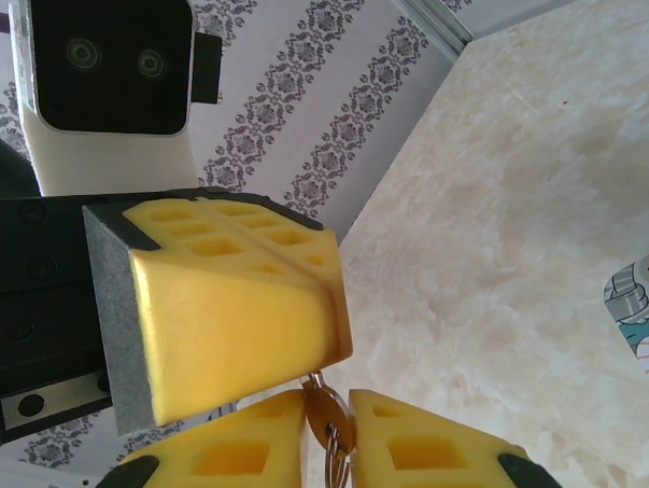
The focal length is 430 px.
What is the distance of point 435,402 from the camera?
0.355 m

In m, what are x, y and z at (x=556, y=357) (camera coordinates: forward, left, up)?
(0.289, -0.161, -0.078)

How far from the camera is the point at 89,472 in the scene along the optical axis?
2.217 feet

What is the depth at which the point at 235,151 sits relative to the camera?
684 millimetres

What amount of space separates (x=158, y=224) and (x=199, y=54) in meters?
0.072

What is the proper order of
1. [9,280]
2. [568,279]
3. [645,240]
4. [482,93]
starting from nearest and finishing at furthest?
1. [9,280]
2. [645,240]
3. [568,279]
4. [482,93]

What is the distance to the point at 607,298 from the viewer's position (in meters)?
0.205

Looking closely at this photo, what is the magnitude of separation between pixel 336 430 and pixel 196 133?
2.130 feet

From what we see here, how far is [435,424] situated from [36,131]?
0.422ft

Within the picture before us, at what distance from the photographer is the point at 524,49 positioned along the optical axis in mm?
538

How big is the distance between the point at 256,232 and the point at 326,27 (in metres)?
0.687

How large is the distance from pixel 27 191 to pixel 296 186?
0.563 meters

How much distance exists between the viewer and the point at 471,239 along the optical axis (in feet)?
1.406

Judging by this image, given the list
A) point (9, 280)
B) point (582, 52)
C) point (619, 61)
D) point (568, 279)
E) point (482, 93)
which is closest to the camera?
point (9, 280)

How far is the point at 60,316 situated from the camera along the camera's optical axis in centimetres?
11.8

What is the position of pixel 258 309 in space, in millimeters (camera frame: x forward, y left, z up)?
(76, 12, -12)

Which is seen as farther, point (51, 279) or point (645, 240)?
point (645, 240)

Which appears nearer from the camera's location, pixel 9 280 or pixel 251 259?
pixel 251 259

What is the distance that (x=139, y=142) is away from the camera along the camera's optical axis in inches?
5.30

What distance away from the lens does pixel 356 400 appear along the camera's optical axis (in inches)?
3.28

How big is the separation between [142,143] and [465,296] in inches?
12.99

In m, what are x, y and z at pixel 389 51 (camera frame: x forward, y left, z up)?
(0.730, -0.111, 0.331)
